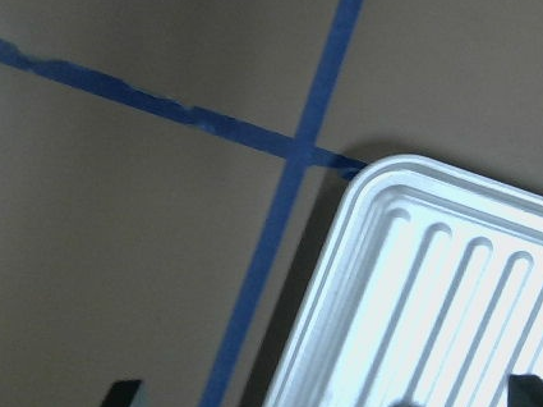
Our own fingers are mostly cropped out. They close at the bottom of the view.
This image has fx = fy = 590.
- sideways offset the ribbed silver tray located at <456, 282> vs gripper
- right: 6.9 cm
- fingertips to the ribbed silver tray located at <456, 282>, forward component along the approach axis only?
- 11.0 cm
